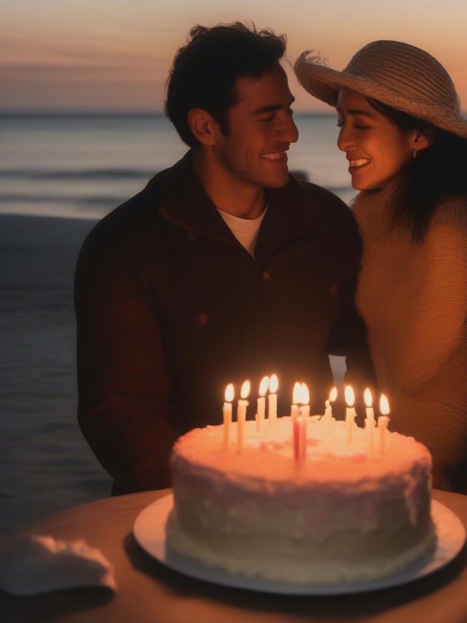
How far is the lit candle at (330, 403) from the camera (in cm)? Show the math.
Edges: (335, 386), (326, 419)
Actual size ≈ 8.7 cm
Size in pixels = sqrt((335 - 326)^2 + (419 - 386)^2) = 34 px
Focal length ≈ 1060 px
Depth = focal length * actual size / size in pixels = 1060 * 8.7 / 34 = 271.2 cm
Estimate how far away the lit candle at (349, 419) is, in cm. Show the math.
Edges: (349, 385), (352, 443)
Actual size ≈ 13.8 cm
Size in pixels = sqrt((352 - 349)^2 + (443 - 385)^2) = 58 px
Depth = focal length * actual size / size in pixels = 1060 * 13.8 / 58 = 252.2 cm
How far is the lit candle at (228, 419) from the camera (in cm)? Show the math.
Edges: (230, 383), (224, 447)
Actual size ≈ 15.0 cm
Size in pixels = sqrt((230 - 224)^2 + (447 - 383)^2) = 64 px
Depth = focal length * actual size / size in pixels = 1060 * 15.0 / 64 = 248.4 cm
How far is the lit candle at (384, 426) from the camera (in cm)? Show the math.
Edges: (385, 395), (381, 451)
Actual size ≈ 13.1 cm
Size in pixels = sqrt((385 - 381)^2 + (451 - 395)^2) = 56 px
Depth = focal length * actual size / size in pixels = 1060 * 13.1 / 56 = 248.0 cm
